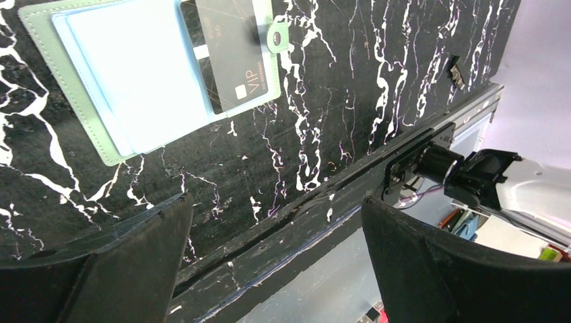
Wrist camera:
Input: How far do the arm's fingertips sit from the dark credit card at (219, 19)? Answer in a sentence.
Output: Measured at the fingertips, my distance to the dark credit card is 140 mm.
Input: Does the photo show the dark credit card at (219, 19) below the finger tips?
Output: No.
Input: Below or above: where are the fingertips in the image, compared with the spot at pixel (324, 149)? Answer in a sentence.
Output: The fingertips appear below the spot at pixel (324, 149) in the image.
